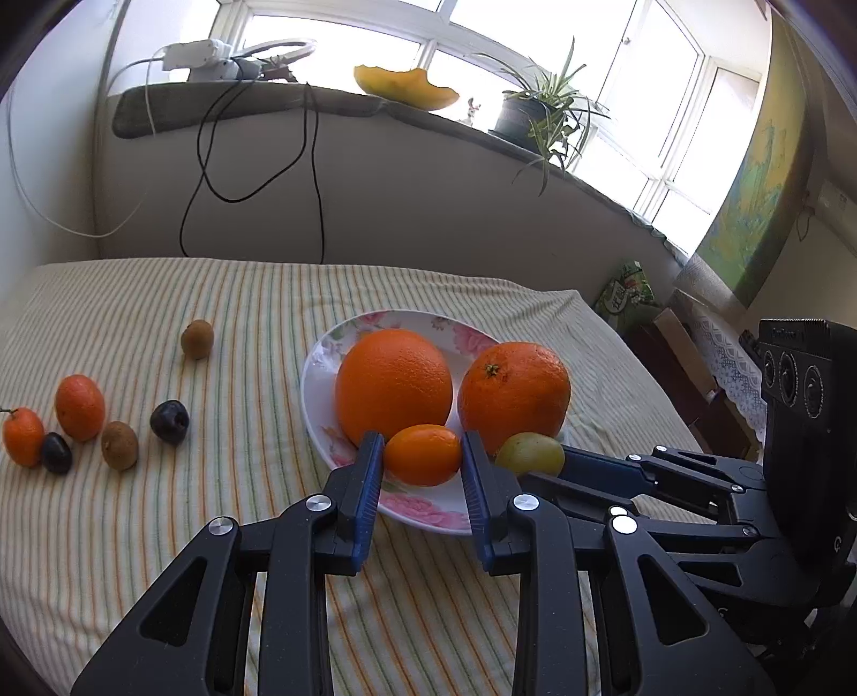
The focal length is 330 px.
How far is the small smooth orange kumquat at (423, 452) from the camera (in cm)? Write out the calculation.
True size ~ 2.2 cm
Opposite edges: (423, 424), (423, 486)
Size in pixels = 486 - 424 = 62 px
Distance = focal length * true size / size in pixels = 330 * 2.2 / 62 = 11.7 cm
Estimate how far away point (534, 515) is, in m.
0.071
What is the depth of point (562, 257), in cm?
68.9
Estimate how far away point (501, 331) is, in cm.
34.5
